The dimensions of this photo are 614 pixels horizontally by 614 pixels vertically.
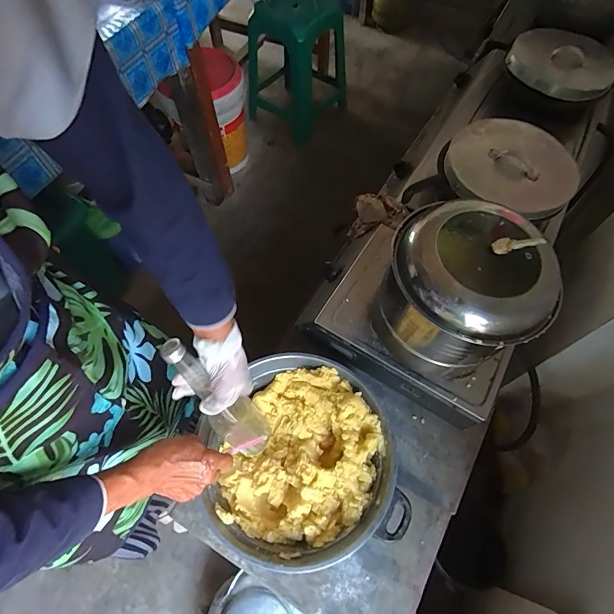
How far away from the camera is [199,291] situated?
0.404 meters

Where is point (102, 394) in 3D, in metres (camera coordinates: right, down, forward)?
(-0.240, 0.103, 0.441)

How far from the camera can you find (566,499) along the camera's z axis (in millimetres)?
696

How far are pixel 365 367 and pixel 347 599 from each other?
1.214 feet

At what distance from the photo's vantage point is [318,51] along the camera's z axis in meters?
1.741

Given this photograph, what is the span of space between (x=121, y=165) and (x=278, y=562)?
0.533 m

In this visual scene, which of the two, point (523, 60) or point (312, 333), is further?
point (523, 60)

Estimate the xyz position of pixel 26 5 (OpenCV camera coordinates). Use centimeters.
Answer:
(-14.4, -15.5, 19.3)

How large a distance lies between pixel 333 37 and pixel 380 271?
1.399m

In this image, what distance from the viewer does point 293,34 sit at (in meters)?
1.366

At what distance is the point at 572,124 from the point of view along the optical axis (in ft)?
2.881

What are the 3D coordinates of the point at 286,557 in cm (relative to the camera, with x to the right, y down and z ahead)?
(-2.9, 35.7, 53.5)

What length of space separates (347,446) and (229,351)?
0.277m

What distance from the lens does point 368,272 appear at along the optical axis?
74.4cm

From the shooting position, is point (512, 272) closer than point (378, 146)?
Yes

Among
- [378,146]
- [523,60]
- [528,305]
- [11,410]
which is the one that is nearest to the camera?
[11,410]

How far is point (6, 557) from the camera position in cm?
29.1

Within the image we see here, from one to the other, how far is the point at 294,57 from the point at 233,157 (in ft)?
1.460

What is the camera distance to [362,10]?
81.66 inches

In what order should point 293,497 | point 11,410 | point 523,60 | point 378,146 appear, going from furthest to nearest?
point 378,146, point 523,60, point 293,497, point 11,410

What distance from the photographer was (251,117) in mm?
1676

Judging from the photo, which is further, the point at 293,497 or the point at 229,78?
the point at 229,78

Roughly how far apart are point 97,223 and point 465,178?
952 mm
